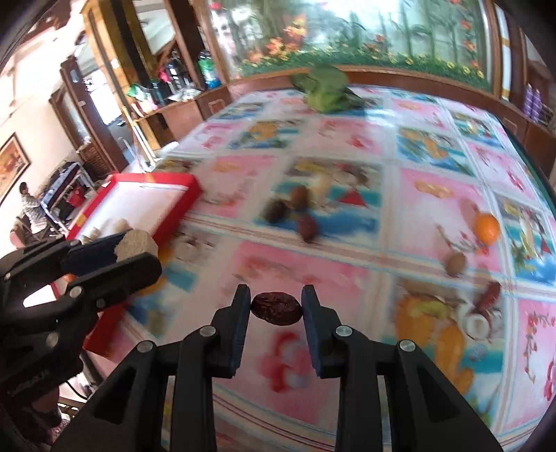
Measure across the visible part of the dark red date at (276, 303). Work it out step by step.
Physical size: about 1.9 cm
Opposite edges: (276, 291), (276, 325)
Size in pixels = 325 - 291 = 34 px
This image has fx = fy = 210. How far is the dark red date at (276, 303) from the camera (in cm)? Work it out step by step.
Depth = focal length * physical size / size in pixels = 210 * 1.9 / 34 = 11.7 cm
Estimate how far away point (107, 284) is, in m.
0.072
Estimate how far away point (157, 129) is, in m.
1.698
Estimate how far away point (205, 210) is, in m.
0.255
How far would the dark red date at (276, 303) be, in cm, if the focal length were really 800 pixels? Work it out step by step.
Depth = focal length * physical size / size in pixels = 800 * 1.9 / 34 = 44.7 cm
